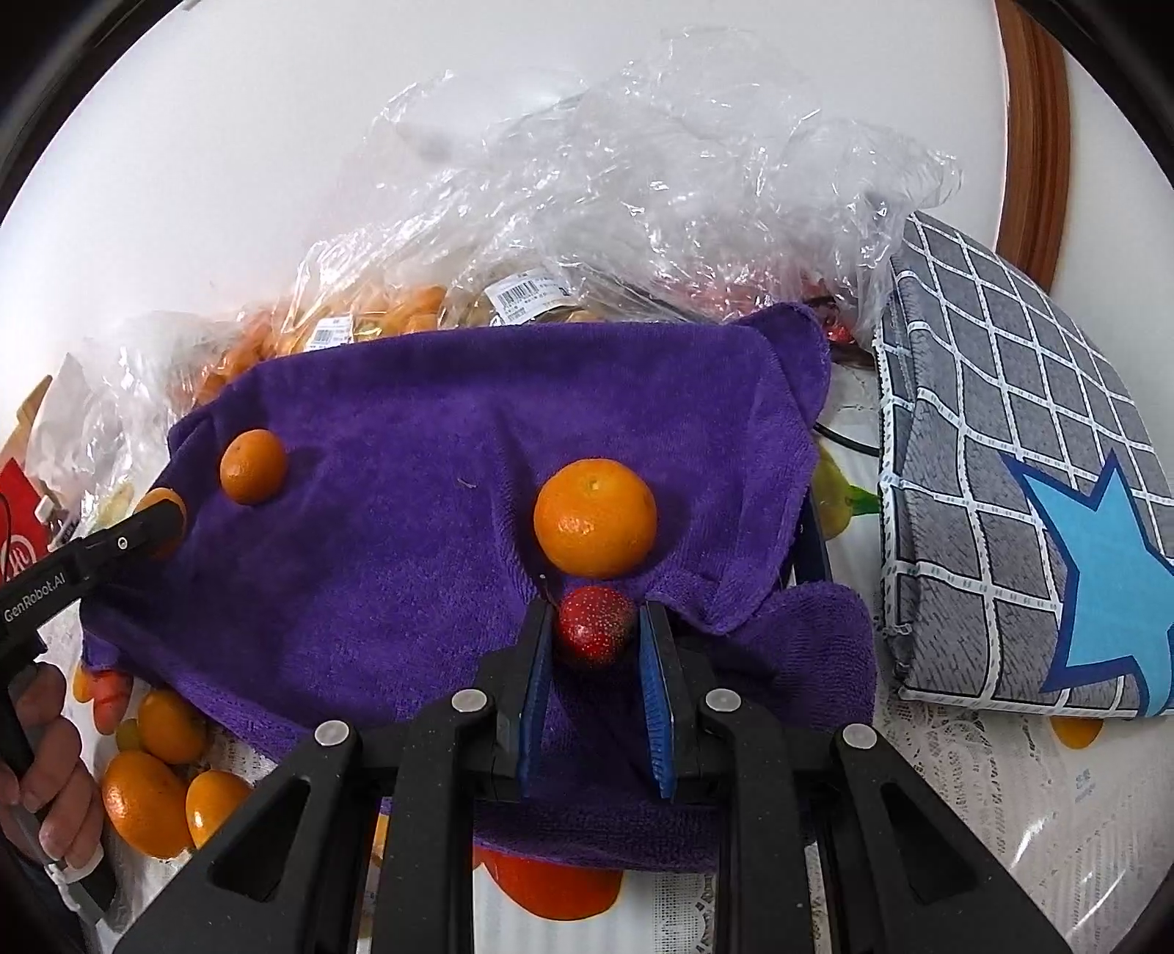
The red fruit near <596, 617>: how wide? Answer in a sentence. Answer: That'd be about 0.7 inches.
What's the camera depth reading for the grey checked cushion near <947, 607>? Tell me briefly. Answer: 4.1 inches.
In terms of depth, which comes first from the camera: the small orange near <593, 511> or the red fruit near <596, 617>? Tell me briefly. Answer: the red fruit
